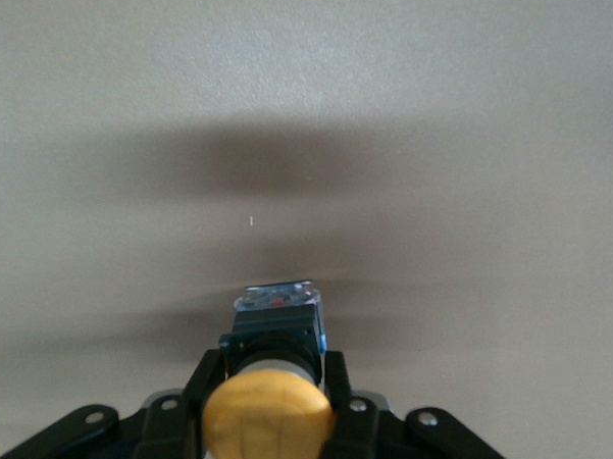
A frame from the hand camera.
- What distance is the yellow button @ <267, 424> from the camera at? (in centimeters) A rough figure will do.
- 11 centimeters.
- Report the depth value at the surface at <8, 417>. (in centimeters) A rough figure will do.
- 20 centimeters.
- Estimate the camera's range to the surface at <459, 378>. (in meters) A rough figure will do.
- 0.20 meters.
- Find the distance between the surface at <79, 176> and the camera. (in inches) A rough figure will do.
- 7 inches.
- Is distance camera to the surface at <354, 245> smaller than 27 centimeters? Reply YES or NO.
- YES.
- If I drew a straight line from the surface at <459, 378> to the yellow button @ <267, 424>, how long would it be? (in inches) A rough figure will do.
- 5 inches.
